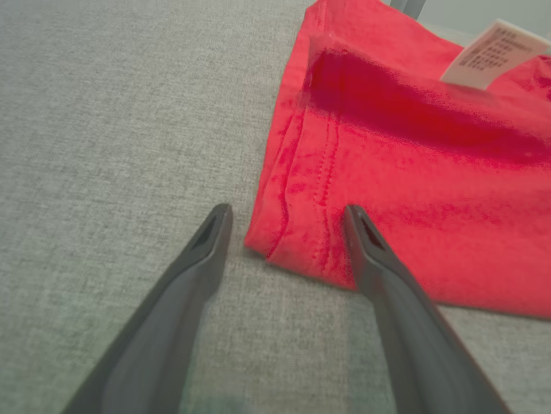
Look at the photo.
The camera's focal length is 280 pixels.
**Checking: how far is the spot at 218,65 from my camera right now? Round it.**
The spot at 218,65 sits about 16 cm away.

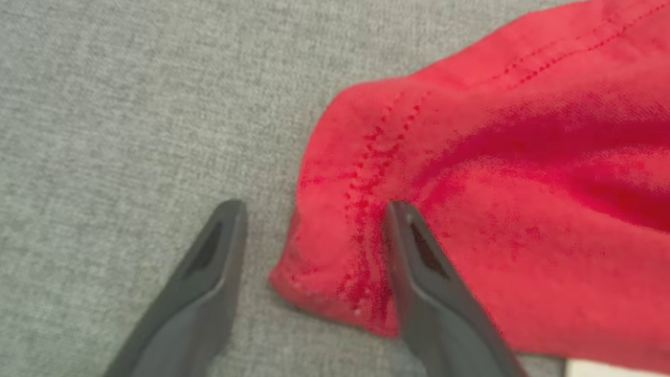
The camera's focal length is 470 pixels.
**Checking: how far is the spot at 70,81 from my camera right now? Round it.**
The spot at 70,81 sits about 10 cm away.

